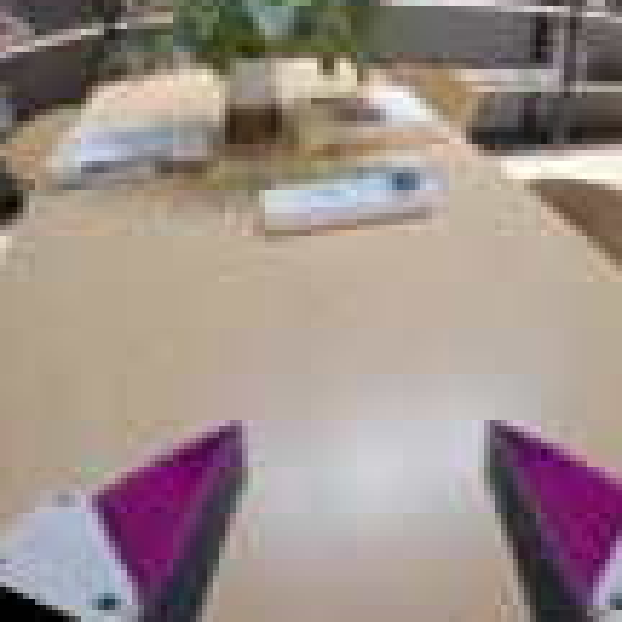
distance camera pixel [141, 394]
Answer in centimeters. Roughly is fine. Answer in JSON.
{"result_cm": 38}
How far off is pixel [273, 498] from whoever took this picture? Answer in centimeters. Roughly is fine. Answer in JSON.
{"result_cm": 31}
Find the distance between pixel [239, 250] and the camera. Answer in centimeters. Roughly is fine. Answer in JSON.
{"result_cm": 53}
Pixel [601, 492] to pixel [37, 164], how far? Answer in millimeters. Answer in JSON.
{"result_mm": 1129}
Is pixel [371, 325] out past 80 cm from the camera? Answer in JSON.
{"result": false}
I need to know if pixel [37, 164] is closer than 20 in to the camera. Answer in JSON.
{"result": false}
